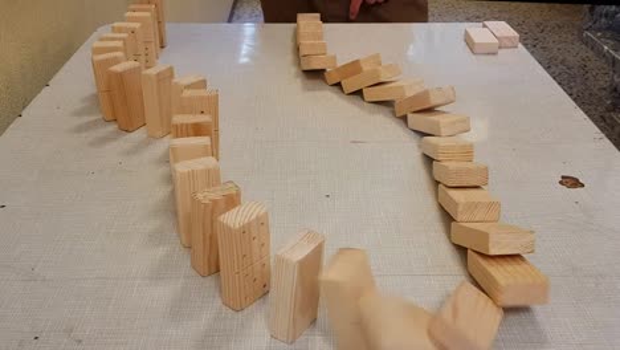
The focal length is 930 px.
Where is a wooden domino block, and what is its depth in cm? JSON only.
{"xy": [296, 287], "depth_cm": 127.1}
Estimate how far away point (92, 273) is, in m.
1.43
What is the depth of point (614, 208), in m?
1.60
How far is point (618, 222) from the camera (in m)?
1.56
